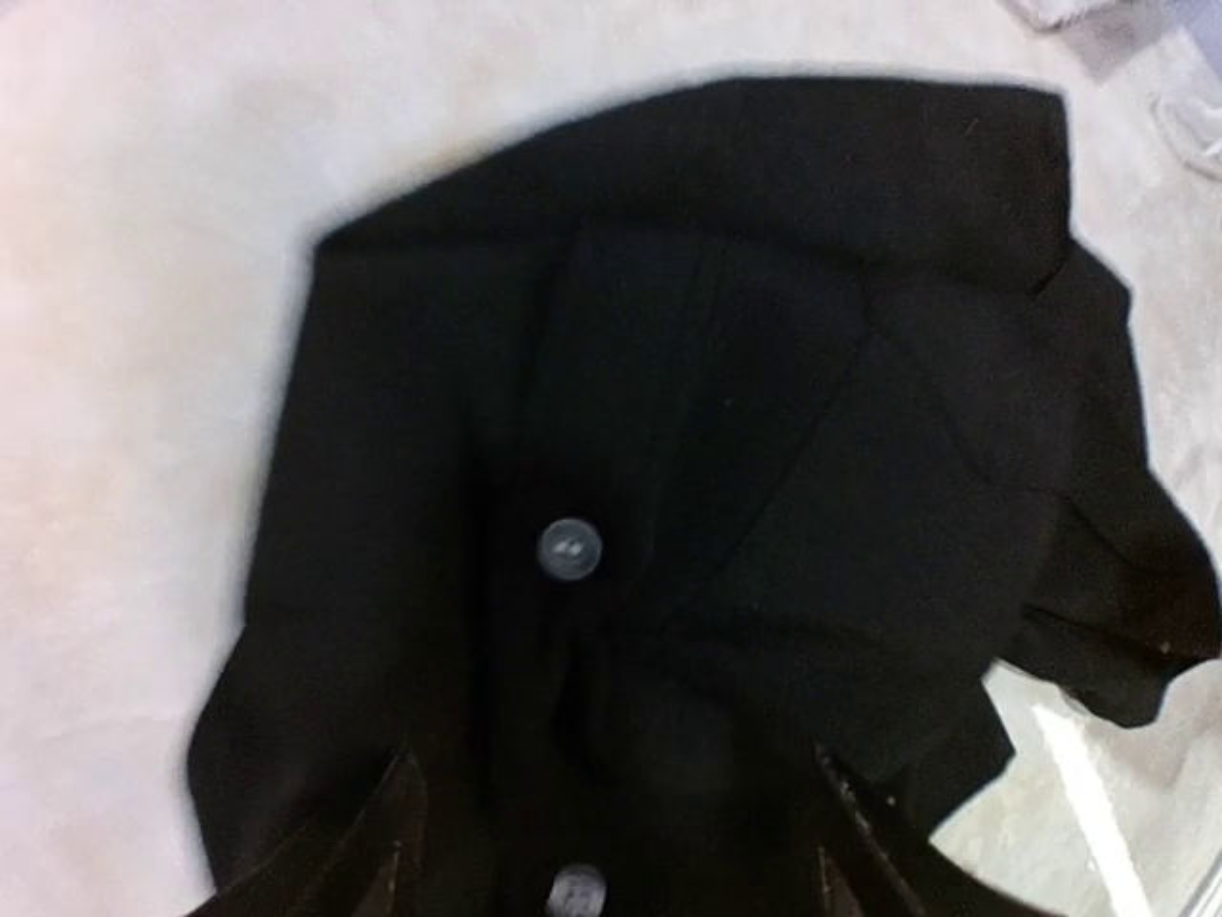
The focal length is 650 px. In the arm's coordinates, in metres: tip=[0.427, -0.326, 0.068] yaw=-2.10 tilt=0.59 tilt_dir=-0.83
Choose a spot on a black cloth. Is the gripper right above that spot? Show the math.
Black cloth: pixel (787, 333)
Going straight down, the gripper lands at: (563, 699)
Error right in the image ≈ 0.055 m
Error up in the image ≈ 0.089 m
Image right, in the arm's axes = (cos(yaw), sin(yaw)) = (cos(-2.10), sin(-2.10)) = (-0.505, -0.863)
Image up, in the arm's axes = (-sin(yaw), cos(yaw)) = (0.863, -0.505)
Move = error right · image right + error up · image up = 0.055 · (-0.505, -0.863) + 0.089 · (0.863, -0.505) = (0.049, -0.092) m
New position = tip + move = (0.427, -0.326) + (0.049, -0.092) = (0.476, -0.418) m
Distance to move = √(0.049² + (-0.092)²) = 0.104 m
Lined up (within 0.02 m)? 0.104 ≥ 0.02, so no
